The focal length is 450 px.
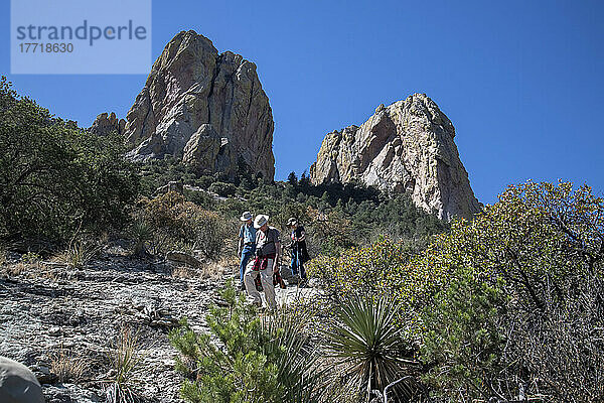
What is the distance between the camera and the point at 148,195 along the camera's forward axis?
22500 millimetres

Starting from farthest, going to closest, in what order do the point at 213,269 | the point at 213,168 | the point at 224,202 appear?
the point at 213,168
the point at 224,202
the point at 213,269

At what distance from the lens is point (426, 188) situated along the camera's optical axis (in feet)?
209

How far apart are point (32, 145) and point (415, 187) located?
58.8 metres

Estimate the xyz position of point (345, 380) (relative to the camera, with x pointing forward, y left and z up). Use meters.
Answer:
(5.30, -0.52, -2.11)

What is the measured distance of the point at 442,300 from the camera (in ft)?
15.5

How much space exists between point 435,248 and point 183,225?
38.5 ft

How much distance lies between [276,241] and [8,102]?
1025 cm

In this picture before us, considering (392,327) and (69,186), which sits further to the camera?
(69,186)

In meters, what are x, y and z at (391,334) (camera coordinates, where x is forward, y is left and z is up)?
(5.59, -1.11, -1.66)

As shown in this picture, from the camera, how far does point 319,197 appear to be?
51812 millimetres

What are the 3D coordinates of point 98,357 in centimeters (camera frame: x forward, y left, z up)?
(463, 210, -160)

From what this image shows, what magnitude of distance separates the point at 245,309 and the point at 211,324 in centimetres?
35

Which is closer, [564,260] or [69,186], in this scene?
[564,260]

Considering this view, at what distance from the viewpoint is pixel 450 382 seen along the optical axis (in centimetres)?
436

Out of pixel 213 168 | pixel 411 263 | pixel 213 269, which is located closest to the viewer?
pixel 411 263

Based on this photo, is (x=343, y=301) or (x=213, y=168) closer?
(x=343, y=301)

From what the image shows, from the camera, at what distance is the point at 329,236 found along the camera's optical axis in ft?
74.9

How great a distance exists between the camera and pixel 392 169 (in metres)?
70.8

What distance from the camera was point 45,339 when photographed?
4832 millimetres

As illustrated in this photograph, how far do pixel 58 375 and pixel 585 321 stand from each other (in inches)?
188

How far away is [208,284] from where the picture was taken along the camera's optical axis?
972 cm

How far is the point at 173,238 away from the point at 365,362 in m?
12.0
